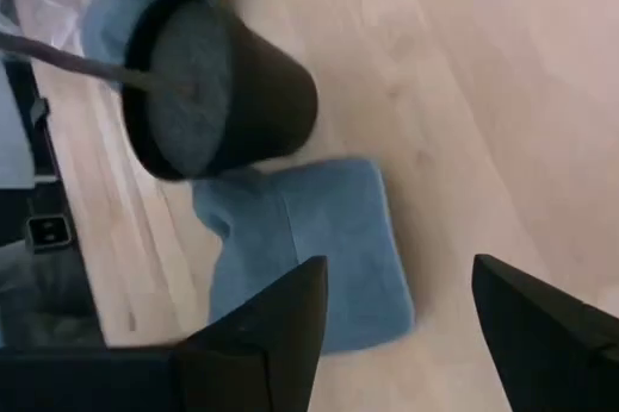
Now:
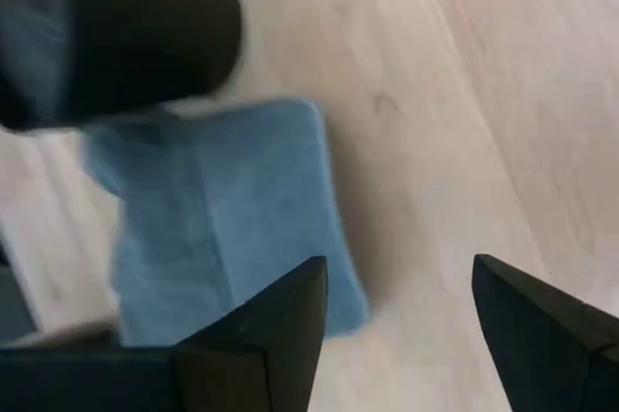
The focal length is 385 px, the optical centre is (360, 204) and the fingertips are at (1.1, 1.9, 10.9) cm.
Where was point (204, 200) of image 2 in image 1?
[290, 230]
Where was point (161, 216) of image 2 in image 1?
[258, 242]
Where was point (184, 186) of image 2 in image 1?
[276, 219]
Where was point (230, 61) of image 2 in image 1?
[307, 133]
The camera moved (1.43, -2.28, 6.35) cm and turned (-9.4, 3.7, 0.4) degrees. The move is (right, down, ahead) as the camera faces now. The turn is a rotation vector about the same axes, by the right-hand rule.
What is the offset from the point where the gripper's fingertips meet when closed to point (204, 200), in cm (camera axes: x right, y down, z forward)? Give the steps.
Match in image 1: (290, 230)
Lens distortion: small
Without the rotation = (290, 230) rotated by (9.4, -3.7, -0.4) degrees = (264, 167)
Shift in x = 264 - 204 = 60 px
Pixels from centre = 264 - 360 = -96 px
Depth = (focal length · move right - pixels from centre · move ahead) / shift = (385 · 1.43 - (-96) · 6.35) / 60 = (550.55 - (-609.6)) / 60 = 1160.15 / 60 = 19.3 cm
Right of the camera = (x - centre x) · depth / focal length = (204 - 360) · 19.3 / 385 = -7.8 cm
Down from the camera = (y - centre y) · depth / focal length = (200 - 204) · 19.3 / 385 = -0.2 cm
From the fingertips = (right, down, depth) - fingertips = (-7.8, -0.2, 19.3) - (1.1, 1.9, 10.9) = (-8.9, -2.1, 8.4) cm
Between the fingers? no
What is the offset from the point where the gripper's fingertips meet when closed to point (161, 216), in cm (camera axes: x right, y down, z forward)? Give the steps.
Match in image 1: (258, 242)
Lens distortion: small
Without the rotation = (258, 242) rotated by (9.4, -3.7, -0.4) degrees = (231, 180)
Shift in x = 231 - 161 = 70 px
Pixels from centre = 231 - 360 = -129 px
Depth = (focal length · move right - pixels from centre · move ahead) / shift = (385 · 1.43 - (-129) · 6.35) / 70 = (550.55 - (-819.15)) / 70 = 1369.7 / 70 = 19.6 cm
Right of the camera = (x - centre x) · depth / focal length = (161 - 360) · 19.6 / 385 = -10.1 cm
Down from the camera = (y - centre y) · depth / focal length = (216 - 204) · 19.6 / 385 = 0.6 cm
From the fingertips = (right, down, depth) - fingertips = (-10.1, 0.6, 19.6) - (1.1, 1.9, 10.9) = (-11.2, -1.3, 8.7) cm
Between the fingers? no
